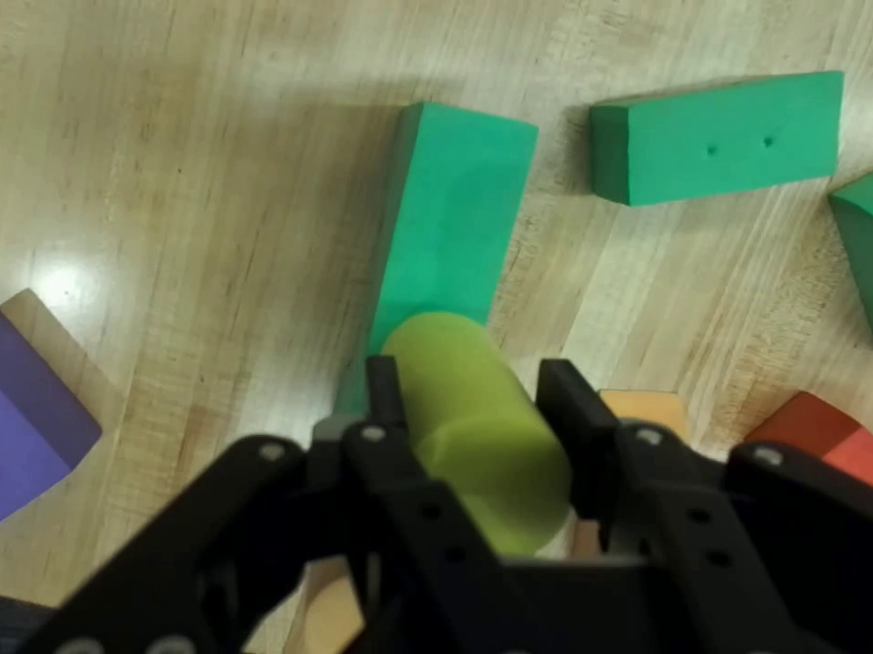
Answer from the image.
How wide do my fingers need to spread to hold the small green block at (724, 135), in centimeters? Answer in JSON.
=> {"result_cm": 3.8}
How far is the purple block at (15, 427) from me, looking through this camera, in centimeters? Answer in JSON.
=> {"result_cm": 27.1}
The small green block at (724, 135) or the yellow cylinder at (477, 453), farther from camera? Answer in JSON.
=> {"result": "small green block"}
